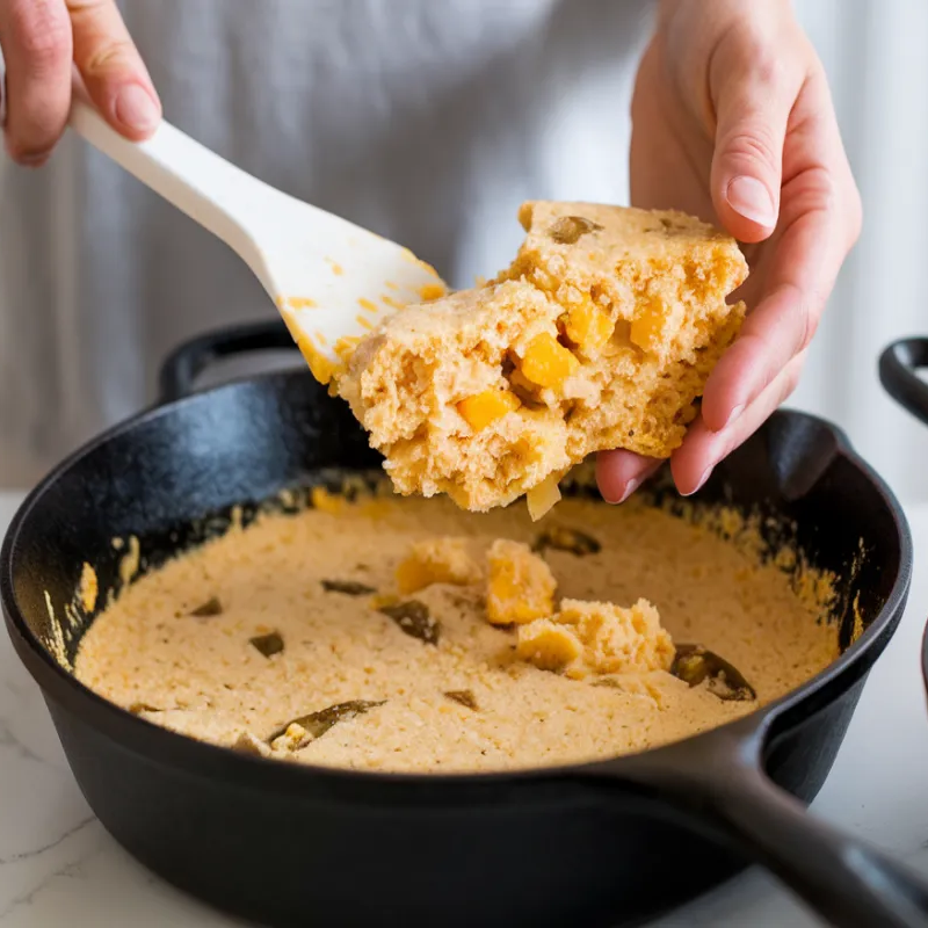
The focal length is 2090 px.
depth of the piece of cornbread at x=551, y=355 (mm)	605
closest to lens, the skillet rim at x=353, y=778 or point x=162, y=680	skillet rim at x=353, y=778
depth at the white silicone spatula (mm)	643
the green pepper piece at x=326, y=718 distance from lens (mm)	618
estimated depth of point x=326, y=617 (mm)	685
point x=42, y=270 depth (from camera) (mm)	879
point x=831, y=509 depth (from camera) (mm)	674
